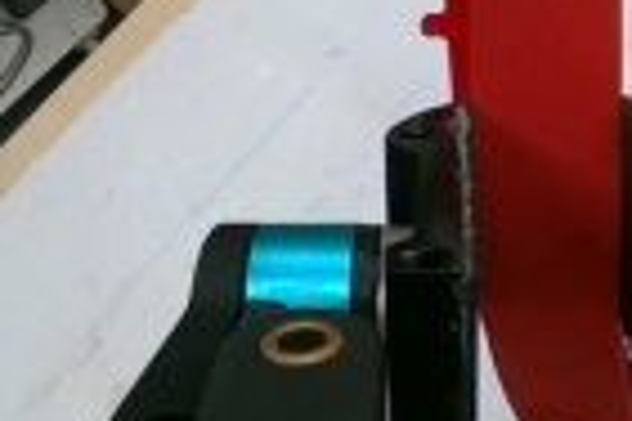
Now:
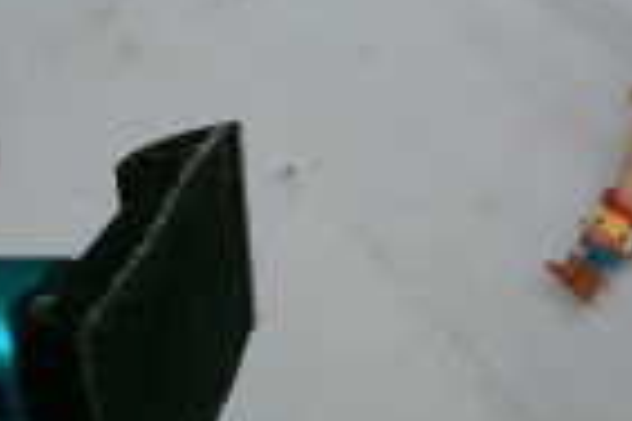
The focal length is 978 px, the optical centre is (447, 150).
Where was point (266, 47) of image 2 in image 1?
hidden
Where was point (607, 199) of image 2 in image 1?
out of view
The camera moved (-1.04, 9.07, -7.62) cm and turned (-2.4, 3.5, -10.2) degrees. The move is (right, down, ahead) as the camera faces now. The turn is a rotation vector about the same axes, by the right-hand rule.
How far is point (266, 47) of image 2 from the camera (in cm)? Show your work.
Same point in image 1: hidden, so can't triangulate
Estimated depth ≈ 37.7 cm
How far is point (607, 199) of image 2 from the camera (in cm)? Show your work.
Same point in image 1: out of view, so can't triangulate
Estimated depth ≈ 26.1 cm
